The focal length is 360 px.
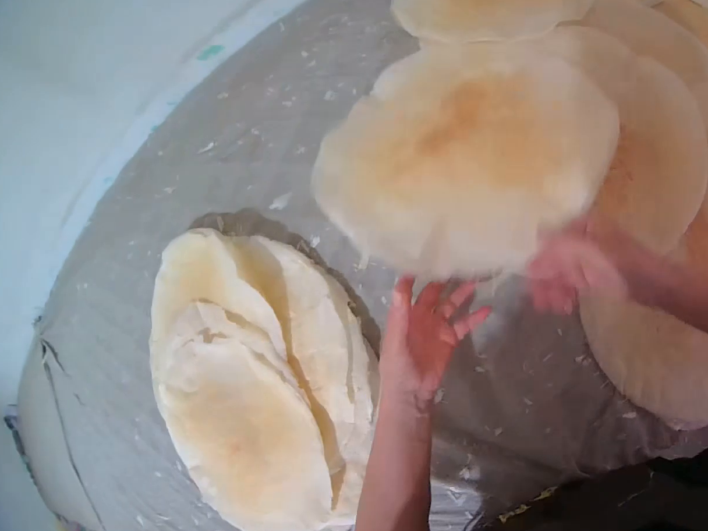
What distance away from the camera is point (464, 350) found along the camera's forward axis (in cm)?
41.5

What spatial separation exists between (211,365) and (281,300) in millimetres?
171

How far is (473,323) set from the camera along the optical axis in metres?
0.35

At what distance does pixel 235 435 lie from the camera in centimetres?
50.5

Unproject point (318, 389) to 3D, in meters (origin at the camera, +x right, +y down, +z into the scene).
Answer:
(-0.053, 0.165, 0.462)

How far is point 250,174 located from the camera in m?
0.59

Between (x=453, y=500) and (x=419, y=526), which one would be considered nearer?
(x=419, y=526)

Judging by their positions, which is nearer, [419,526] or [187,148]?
[419,526]

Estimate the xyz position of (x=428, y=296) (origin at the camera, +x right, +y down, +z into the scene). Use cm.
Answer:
(7.8, 3.3, 36.8)

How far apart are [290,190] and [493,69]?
13.77 inches

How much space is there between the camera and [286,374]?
47.0cm

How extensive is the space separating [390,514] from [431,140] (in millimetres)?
408

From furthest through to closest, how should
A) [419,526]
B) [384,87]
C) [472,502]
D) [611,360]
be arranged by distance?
[384,87]
[472,502]
[611,360]
[419,526]

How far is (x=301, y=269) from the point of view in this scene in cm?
49.5

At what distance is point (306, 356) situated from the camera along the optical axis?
475 mm

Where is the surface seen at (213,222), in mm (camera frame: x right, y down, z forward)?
(-257, -72, 609)

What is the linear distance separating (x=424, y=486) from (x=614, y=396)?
0.25 m

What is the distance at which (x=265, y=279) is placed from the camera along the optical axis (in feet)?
1.71

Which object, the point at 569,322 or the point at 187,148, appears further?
the point at 187,148

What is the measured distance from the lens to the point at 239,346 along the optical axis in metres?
0.51

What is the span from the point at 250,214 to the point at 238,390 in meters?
0.28

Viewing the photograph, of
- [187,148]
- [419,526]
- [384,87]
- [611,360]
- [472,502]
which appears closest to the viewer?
[419,526]

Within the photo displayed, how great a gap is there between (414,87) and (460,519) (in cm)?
60.7
